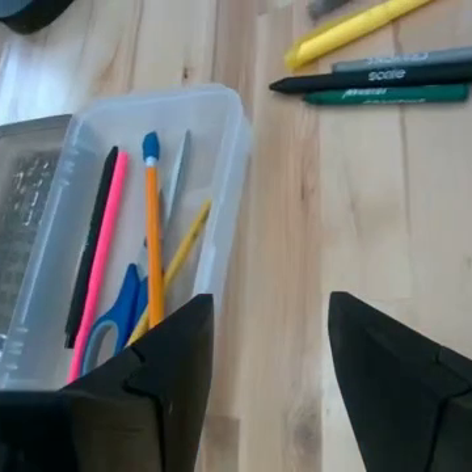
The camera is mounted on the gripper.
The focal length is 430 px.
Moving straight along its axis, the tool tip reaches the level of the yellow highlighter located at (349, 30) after 17.5cm.
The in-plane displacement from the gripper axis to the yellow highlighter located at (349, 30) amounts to 5.6cm to the right and 8.6cm up.
